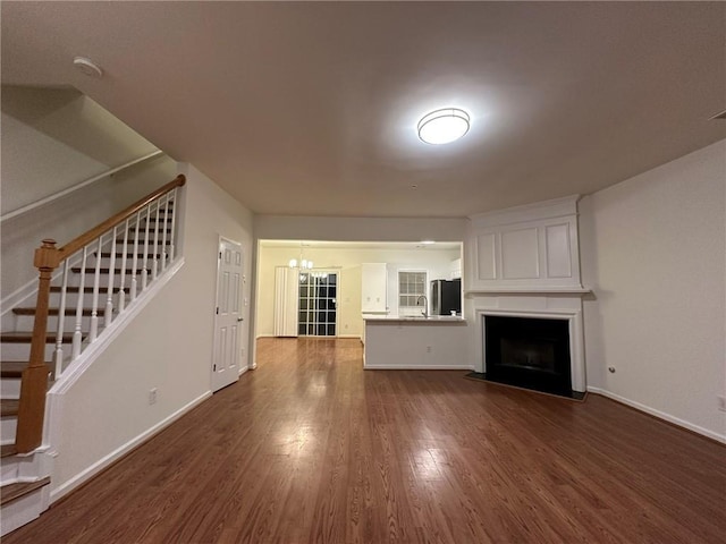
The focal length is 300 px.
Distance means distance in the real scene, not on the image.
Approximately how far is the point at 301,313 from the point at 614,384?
708 centimetres

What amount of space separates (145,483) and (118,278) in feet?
6.35

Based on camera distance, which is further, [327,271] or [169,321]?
[327,271]

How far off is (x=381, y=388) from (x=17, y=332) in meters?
3.64

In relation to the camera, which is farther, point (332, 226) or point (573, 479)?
point (332, 226)

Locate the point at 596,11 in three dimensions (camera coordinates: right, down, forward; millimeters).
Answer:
(1107, -1237, 1411)

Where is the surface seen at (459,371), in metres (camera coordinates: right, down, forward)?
(1.65, 1.69, 5.05)

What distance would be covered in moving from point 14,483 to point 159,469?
0.71 m

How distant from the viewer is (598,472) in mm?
2121

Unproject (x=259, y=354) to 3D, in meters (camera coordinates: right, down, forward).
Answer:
(-2.19, 1.74, 6.28)

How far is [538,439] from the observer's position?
8.56 ft

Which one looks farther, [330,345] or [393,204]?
[330,345]

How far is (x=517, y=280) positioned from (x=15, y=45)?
5.32 m

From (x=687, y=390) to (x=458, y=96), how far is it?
3.46m

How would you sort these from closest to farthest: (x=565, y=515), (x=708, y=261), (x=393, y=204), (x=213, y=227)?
(x=565, y=515) < (x=708, y=261) < (x=213, y=227) < (x=393, y=204)

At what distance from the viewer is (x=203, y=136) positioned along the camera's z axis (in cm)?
259

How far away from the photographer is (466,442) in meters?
2.53

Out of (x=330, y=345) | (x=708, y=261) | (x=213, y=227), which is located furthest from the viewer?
(x=330, y=345)

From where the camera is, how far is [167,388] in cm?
281

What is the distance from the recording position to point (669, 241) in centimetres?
300

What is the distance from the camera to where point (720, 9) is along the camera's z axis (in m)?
1.40

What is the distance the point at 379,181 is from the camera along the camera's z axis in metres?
3.55

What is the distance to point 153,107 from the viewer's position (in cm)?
218
